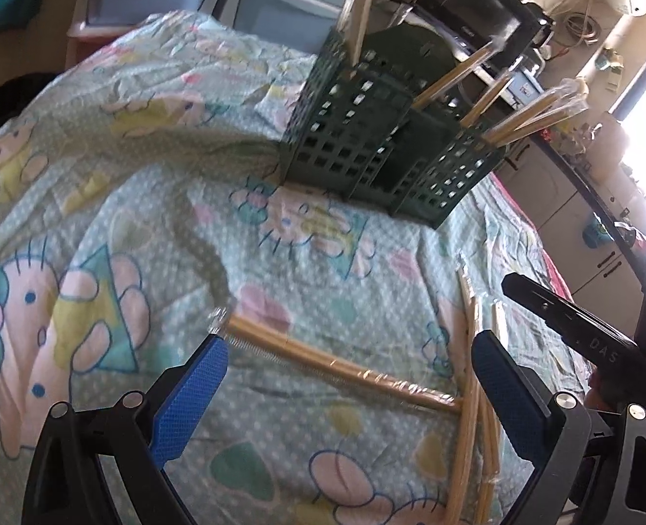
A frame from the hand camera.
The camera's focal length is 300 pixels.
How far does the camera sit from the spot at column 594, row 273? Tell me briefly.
1.059 m.
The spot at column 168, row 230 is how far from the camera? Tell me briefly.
I'd say 0.156 m.
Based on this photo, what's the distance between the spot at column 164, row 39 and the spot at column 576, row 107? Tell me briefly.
About 0.519 m apart.
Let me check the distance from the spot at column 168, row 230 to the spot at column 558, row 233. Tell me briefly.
About 1.688 m, straight-line.
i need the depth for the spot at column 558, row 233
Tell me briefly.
The camera is 1.211 m from the spot at column 558, row 233.
